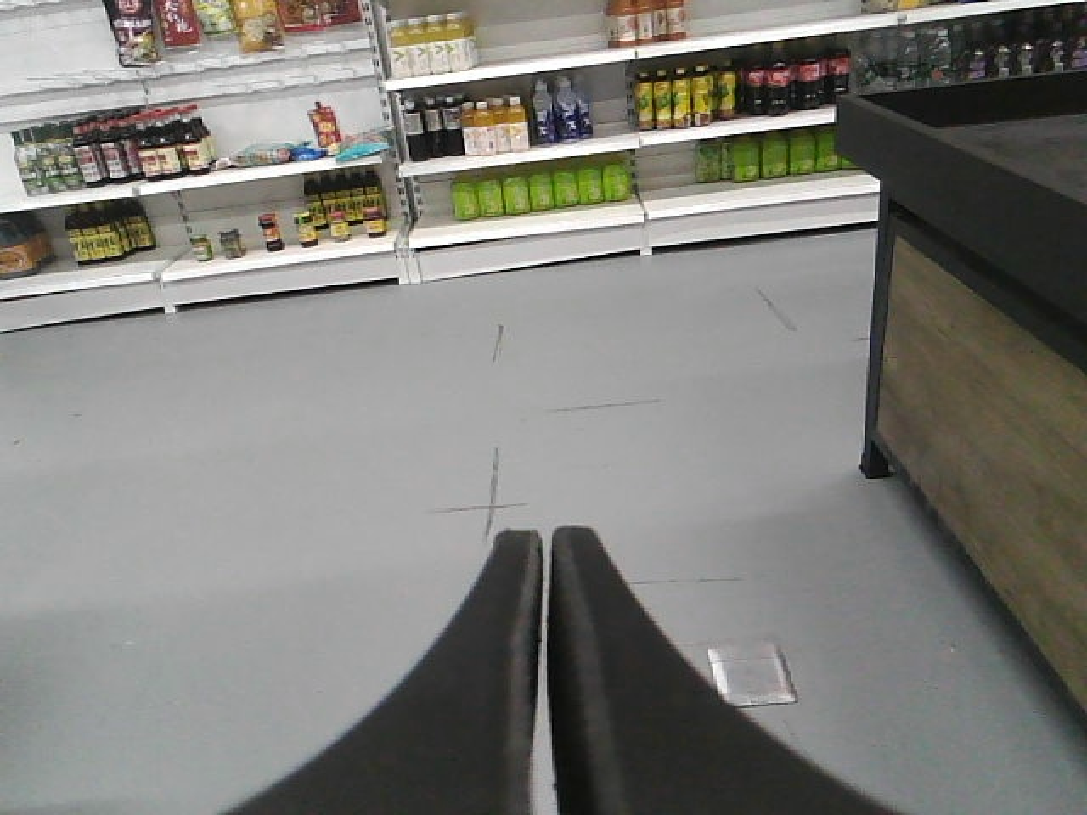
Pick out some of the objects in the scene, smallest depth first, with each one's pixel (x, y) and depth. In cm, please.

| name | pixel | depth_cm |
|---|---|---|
| yellow bottle | [435, 33] | 298.5 |
| white store shelf | [743, 124] | 310.8 |
| white store shelf | [612, 138] | 316.1 |
| white store shelf | [695, 199] | 326.4 |
| green bottle | [800, 141] | 327.2 |
| white store shelf | [257, 258] | 327.6 |
| green bottle | [744, 150] | 329.2 |
| green bottle | [590, 177] | 330.0 |
| green bottle | [775, 155] | 330.0 |
| white store shelf | [432, 231] | 330.3 |
| green bottle | [564, 180] | 330.4 |
| small glass jar | [340, 228] | 330.9 |
| green bottle | [515, 187] | 331.1 |
| green bottle | [488, 191] | 331.1 |
| green bottle | [617, 182] | 331.2 |
| green bottle | [540, 187] | 331.5 |
| small glass jar | [201, 245] | 331.8 |
| green bottle | [466, 206] | 333.9 |

